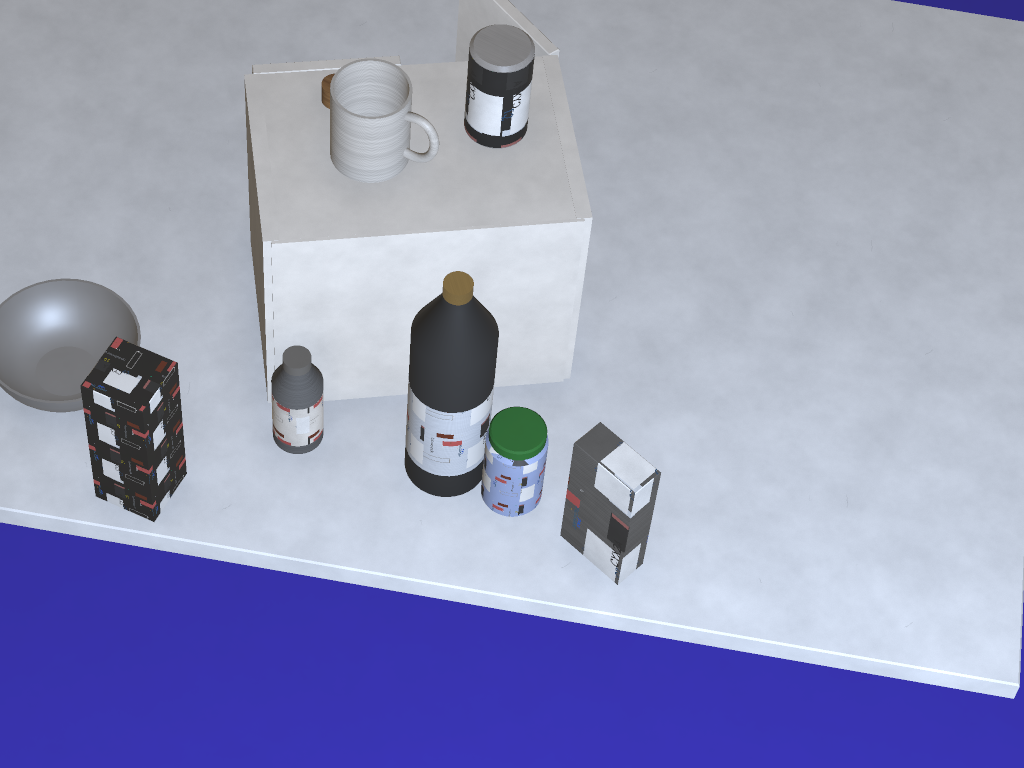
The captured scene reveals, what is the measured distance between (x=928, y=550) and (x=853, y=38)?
29.58 inches

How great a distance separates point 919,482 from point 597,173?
1.787ft

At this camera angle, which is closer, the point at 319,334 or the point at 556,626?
the point at 319,334

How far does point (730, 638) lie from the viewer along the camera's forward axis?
248.7 cm

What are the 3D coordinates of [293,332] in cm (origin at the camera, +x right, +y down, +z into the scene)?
(-22.8, -5.4, 251.6)

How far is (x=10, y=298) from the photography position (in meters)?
2.603

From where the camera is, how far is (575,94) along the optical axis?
2914 mm

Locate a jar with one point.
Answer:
(514, 461)

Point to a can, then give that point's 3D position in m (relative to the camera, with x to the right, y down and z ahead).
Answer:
(499, 86), at (-0.013, -0.298, 2.406)

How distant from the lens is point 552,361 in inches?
103.37

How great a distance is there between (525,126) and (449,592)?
19.28 inches

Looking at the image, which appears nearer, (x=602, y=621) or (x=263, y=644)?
(x=602, y=621)

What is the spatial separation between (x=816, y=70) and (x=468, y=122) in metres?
0.655

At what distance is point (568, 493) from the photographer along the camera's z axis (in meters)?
2.471

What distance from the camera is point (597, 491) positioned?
7.949 ft

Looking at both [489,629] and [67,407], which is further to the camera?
[489,629]

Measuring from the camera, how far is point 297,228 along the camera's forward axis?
2.407 meters

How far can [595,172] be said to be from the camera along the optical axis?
2843mm

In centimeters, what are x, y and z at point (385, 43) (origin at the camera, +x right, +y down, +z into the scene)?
(-15.5, -41.7, 294.4)
